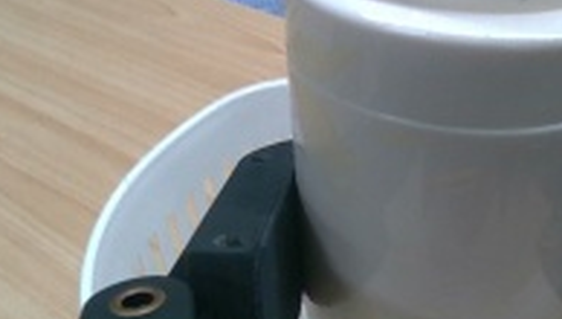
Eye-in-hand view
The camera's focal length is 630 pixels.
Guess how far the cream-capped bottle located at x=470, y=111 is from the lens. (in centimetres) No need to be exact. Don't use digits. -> Six centimetres.
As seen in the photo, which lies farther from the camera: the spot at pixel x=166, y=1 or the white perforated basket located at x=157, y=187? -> The spot at pixel x=166, y=1.
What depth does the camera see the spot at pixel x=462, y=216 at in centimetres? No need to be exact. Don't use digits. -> Seven centimetres.
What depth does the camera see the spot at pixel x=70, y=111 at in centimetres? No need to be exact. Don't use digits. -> Thirty-six centimetres.
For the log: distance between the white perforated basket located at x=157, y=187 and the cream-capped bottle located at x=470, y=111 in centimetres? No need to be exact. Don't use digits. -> Eleven centimetres.
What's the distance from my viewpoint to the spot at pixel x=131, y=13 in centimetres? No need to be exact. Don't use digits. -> Forty-five centimetres.
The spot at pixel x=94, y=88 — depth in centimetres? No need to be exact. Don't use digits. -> Thirty-eight centimetres.
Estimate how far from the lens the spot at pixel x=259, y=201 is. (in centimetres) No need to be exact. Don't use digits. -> Eight centimetres.
